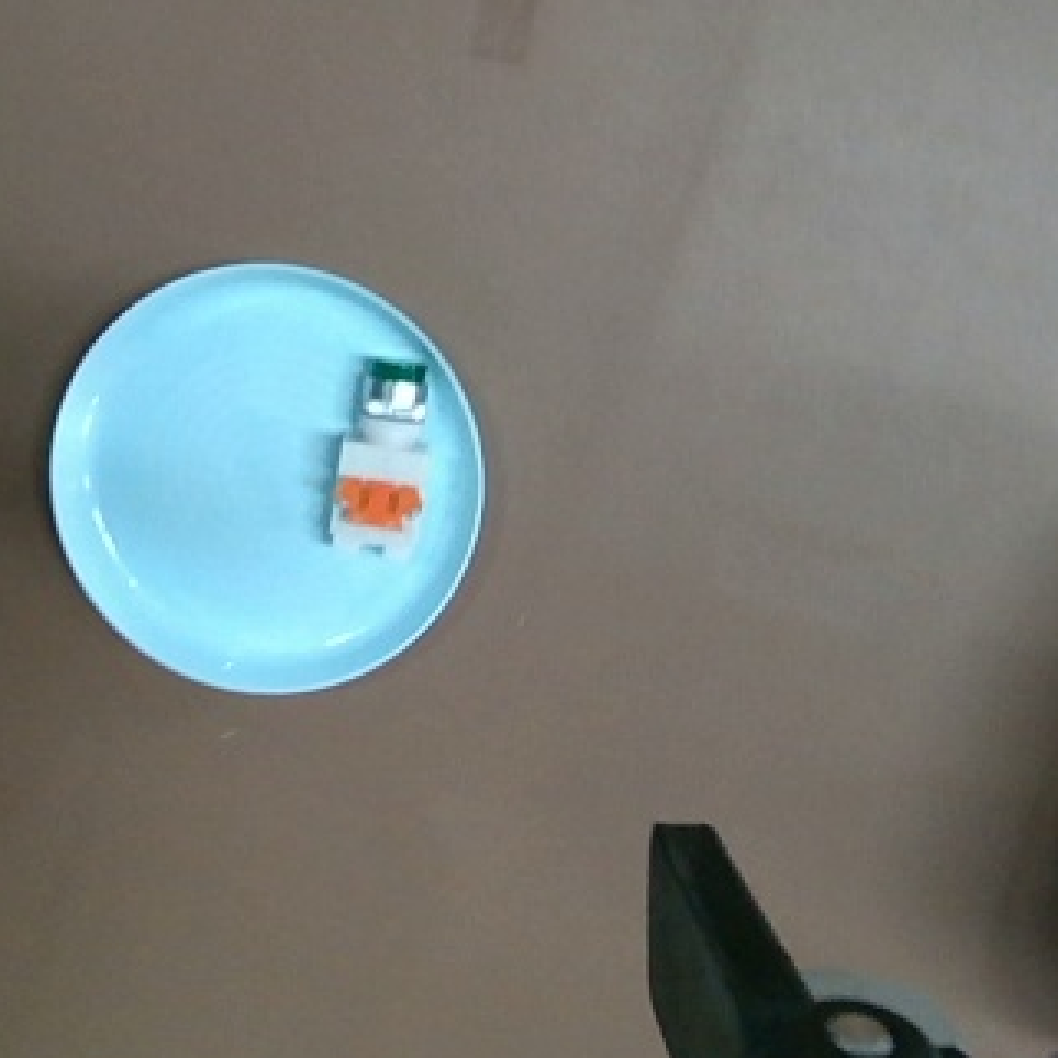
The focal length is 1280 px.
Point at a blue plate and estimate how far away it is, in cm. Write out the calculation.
Position in the image: (205, 413)
Edges: (113, 324), (421, 632)
Size in pixels = sqrt((421 - 113)**2 + (632 - 324)**2) = 436 px
Actual size ~ 18.6 cm
Distance = focal length * actual size / size in pixels = 1280 * 18.6 / 436 = 54.6 cm
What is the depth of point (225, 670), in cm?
55.7
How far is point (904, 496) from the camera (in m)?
0.533
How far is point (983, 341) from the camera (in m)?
0.522
